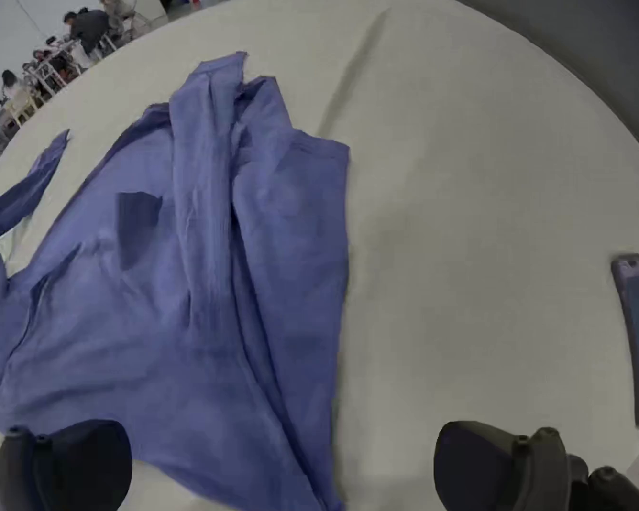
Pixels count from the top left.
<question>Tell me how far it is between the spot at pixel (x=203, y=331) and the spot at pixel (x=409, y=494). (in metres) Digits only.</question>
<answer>0.162</answer>
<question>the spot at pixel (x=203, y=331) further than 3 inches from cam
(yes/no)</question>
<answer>Yes.</answer>
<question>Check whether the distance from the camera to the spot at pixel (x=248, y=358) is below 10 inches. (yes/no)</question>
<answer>Yes.</answer>
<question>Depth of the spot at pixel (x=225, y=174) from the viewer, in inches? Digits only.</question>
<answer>8.1</answer>
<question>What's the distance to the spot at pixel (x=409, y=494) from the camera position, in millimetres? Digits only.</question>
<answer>110</answer>
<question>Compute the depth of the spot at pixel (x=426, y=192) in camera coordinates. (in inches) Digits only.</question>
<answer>7.8</answer>
